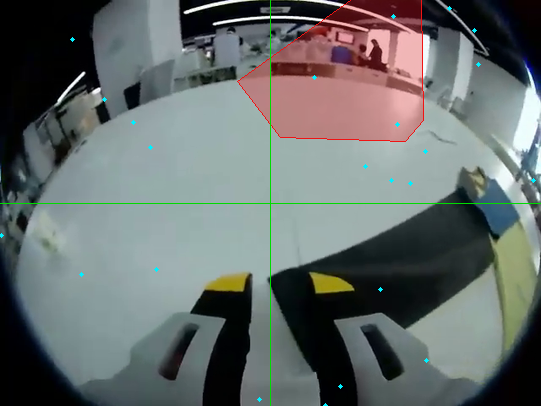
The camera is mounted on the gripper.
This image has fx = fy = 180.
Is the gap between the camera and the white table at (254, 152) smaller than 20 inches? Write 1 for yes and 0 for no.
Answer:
1
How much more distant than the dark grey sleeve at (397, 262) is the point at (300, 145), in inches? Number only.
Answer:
5.2
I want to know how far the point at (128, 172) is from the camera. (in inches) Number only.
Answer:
9.5
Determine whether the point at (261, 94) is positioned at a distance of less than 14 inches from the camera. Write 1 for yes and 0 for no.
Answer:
0
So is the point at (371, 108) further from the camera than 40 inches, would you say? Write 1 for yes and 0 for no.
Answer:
0
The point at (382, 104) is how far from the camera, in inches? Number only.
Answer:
17.8
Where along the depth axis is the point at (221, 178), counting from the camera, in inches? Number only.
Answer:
8.4
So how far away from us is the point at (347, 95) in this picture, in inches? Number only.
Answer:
19.2
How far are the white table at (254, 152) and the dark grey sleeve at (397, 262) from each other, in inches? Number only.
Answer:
8.8
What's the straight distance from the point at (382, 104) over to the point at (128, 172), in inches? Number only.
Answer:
27.5
